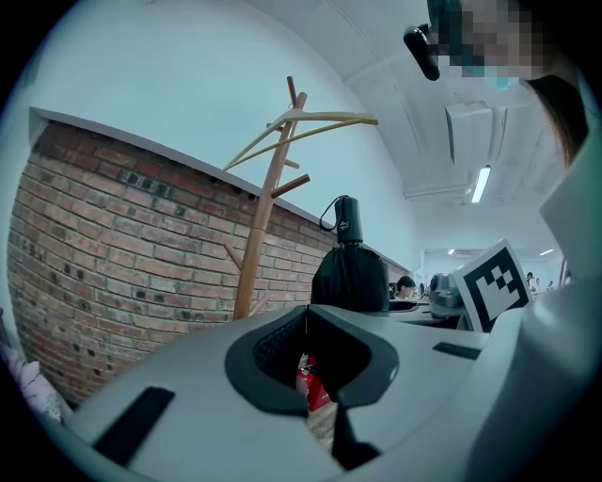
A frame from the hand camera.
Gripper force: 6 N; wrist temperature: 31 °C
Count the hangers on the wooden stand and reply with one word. One
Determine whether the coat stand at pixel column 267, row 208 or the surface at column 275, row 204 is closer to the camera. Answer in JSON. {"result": "coat stand at pixel column 267, row 208"}
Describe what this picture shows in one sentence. A fisheye view of a bright room shows a wooden stand with a hanger on it in front of a brick wall, with a black bag, a black-and-white marker and a grey gripper nearby.
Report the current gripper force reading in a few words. The force is 6 N.
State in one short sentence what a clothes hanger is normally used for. It is used for hanging up clothes.
